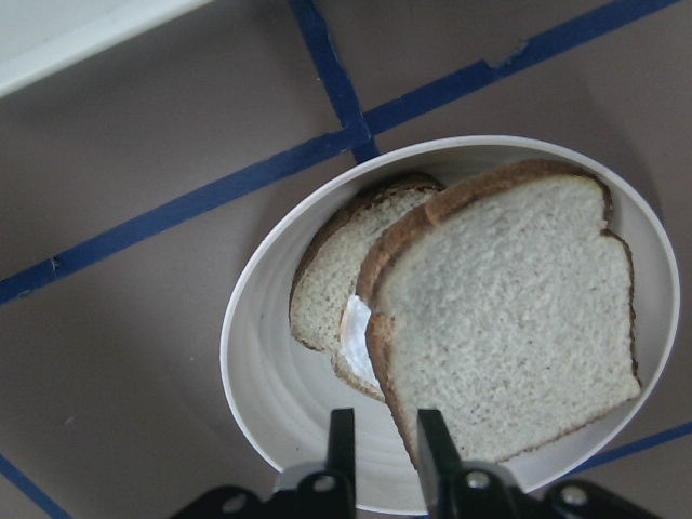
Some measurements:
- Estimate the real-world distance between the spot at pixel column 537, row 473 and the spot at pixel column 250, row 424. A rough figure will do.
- 153 millimetres or so.
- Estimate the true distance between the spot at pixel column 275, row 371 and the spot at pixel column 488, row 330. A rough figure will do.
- Around 103 millimetres.
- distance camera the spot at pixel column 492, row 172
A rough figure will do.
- That's 173 millimetres.
